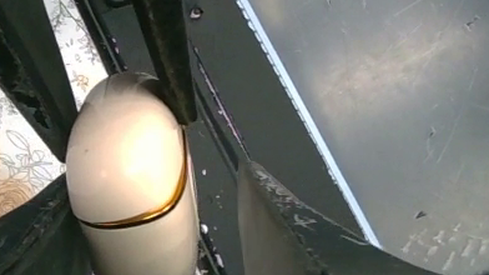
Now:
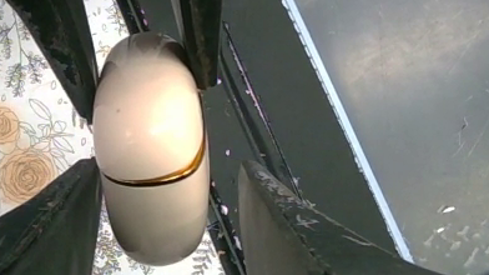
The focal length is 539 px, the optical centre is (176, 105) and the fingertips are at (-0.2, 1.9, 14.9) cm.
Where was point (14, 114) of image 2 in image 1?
out of view
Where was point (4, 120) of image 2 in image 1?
out of view
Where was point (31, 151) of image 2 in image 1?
[11, 182]
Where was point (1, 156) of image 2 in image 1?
out of view
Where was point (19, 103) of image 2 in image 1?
out of view
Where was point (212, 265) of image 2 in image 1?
out of view
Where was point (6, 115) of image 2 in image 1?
out of view
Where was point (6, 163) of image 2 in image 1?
out of view
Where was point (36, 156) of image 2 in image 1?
[16, 186]
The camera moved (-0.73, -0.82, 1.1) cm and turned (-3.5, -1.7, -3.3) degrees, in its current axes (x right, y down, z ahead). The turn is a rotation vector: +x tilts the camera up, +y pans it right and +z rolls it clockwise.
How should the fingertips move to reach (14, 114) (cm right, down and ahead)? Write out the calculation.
In image 1: out of view, so can't triangulate
Depth by eye ≈ 38.7 cm
Right of the camera = (x - centre x) × depth / focal length = (14 - 176) × 38.7 / 539 = -11.6 cm
Down from the camera = (y - centre y) × depth / focal length = (114 - 105) × 38.7 / 539 = 0.6 cm
From the fingertips = (right, down, depth) - fingertips = (-11.6, 0.6, 38.7) - (-0.2, 1.9, 14.9) = (-11.4, -1.3, 23.8) cm
Would closing now pinch that exact spot? no
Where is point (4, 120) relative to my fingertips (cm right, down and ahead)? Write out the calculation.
In image 1: out of view, so can't triangulate
Depth by eye ≈ 38.5 cm
Right of the camera = (x - centre x) × depth / focal length = (4 - 176) × 38.5 / 539 = -12.3 cm
Down from the camera = (y - centre y) × depth / focal length = (120 - 105) × 38.5 / 539 = 1.1 cm
From the fingertips = (right, down, depth) - fingertips = (-12.3, 1.1, 38.5) - (-0.2, 1.9, 14.9) = (-12.1, -0.8, 23.6) cm
Would closing now pinch that exact spot? no
